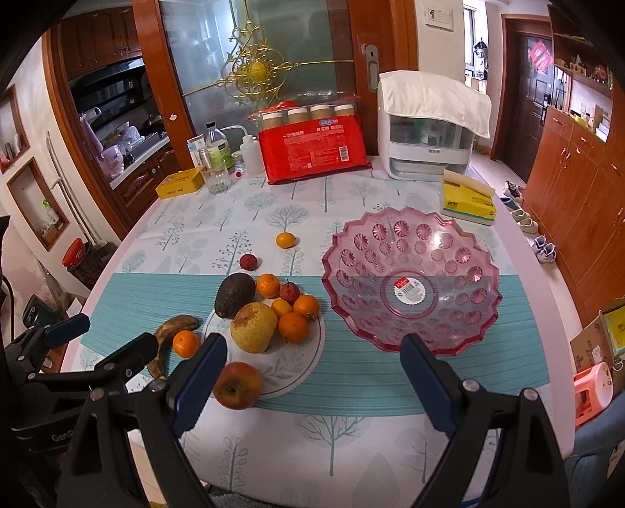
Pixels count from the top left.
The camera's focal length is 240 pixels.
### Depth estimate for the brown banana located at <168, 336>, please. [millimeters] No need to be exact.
About 339 mm from the camera.

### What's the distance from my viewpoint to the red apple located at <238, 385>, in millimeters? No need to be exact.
253 mm or so.

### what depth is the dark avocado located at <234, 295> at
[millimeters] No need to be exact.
About 352 mm from the camera.

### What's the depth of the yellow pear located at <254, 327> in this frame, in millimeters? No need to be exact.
Around 294 mm.

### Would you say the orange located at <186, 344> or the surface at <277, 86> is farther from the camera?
Probably the surface at <277, 86>.

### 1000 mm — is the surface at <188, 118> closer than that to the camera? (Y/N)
Y

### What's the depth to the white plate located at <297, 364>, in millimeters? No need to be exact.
317 mm or so.

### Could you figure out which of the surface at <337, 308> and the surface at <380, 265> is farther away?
The surface at <380, 265> is deeper.

